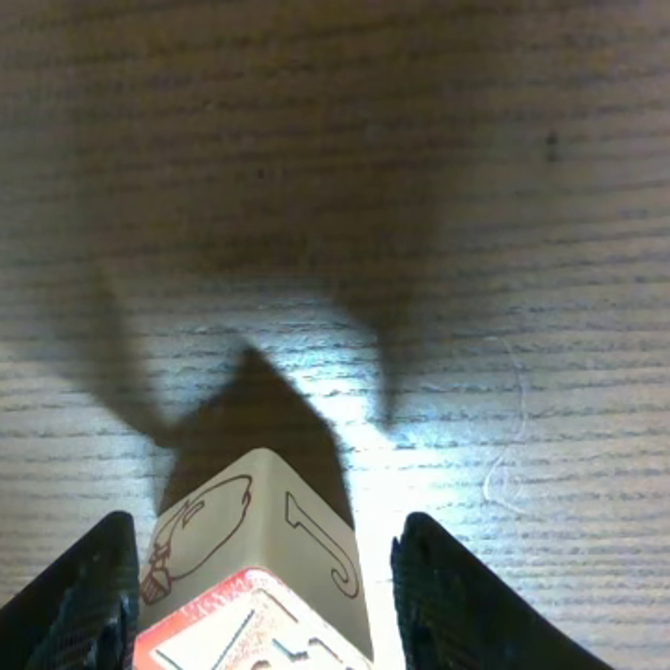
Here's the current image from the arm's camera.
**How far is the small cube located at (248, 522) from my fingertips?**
0.5cm.

